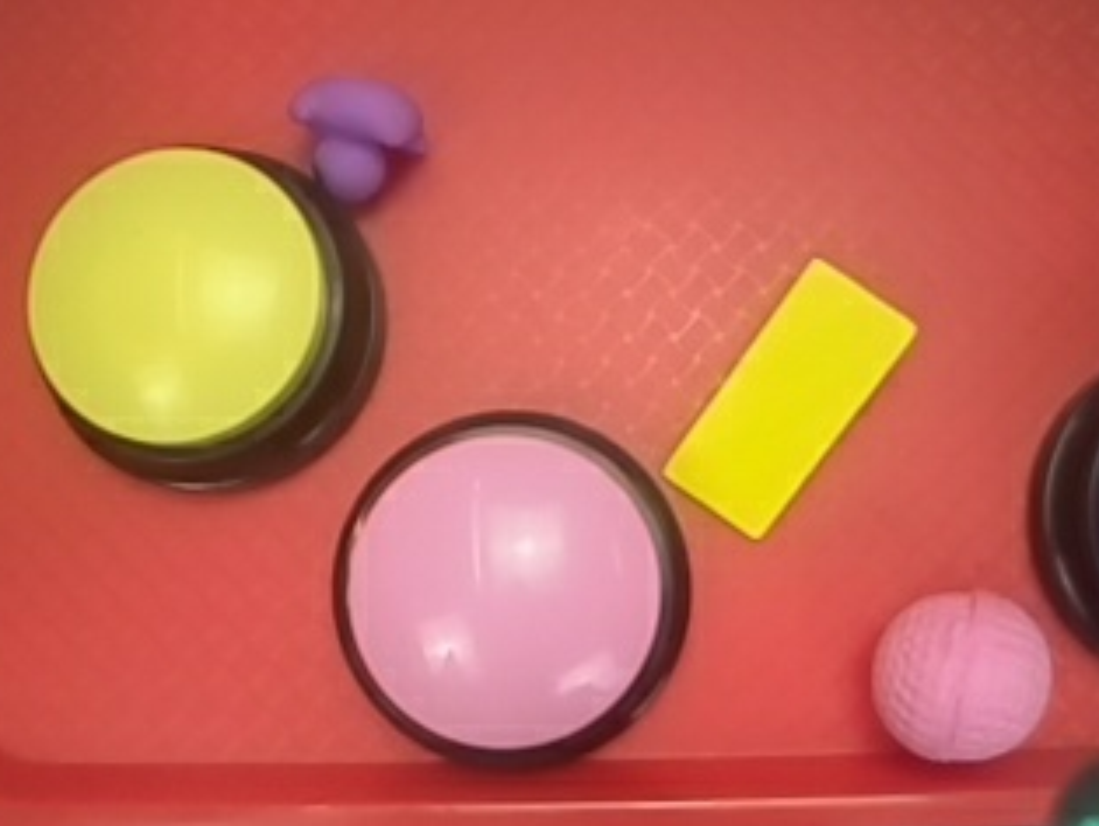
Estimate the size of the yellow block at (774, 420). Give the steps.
Actual size ≈ 6.5 cm
Edge pixels: (712, 508), (867, 292)
Size in pixels = sqrt((867 - 712)^2 + (508 - 292)^2) = 266 px
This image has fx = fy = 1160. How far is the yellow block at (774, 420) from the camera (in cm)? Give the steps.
Distance = focal length * actual size / size in pixels = 1160 * 6.5 / 266 = 28.3 cm
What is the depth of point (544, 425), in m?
0.277
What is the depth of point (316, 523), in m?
0.296
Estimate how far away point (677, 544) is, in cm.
28.4
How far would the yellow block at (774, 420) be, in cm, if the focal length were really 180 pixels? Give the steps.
Distance = focal length * actual size / size in pixels = 180 * 6.5 / 266 = 4.4 cm
